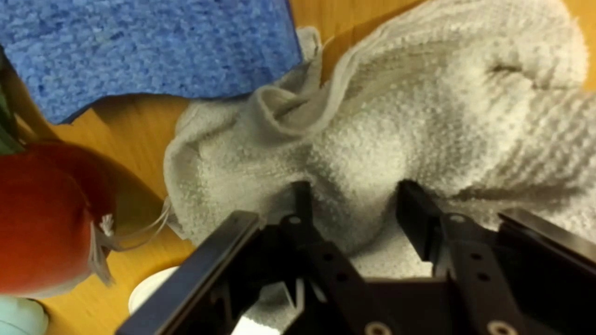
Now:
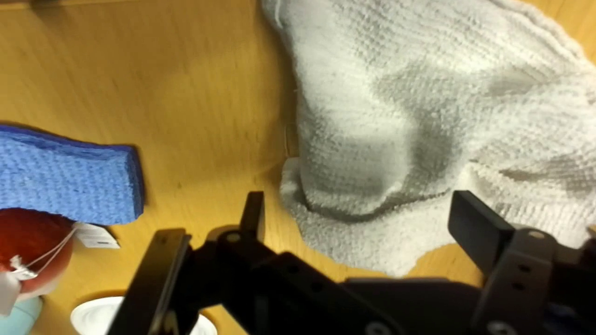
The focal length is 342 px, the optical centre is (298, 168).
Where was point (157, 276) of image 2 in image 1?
on the gripper
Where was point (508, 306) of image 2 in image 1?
on the gripper
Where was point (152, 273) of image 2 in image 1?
on the gripper
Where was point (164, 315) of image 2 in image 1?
on the gripper
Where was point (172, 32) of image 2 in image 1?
out of view
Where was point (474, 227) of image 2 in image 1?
on the gripper
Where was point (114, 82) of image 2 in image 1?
out of view
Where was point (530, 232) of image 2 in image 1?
on the gripper
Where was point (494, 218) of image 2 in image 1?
on the gripper
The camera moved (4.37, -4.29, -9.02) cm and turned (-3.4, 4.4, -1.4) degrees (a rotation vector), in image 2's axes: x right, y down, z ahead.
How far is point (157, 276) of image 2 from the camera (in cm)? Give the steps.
Same point in image 1: it moves with the camera, so can't triangulate
Depth ≈ 9.1 cm
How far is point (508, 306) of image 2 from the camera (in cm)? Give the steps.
Same point in image 1: it moves with the camera, so can't triangulate
Depth ≈ 7.3 cm
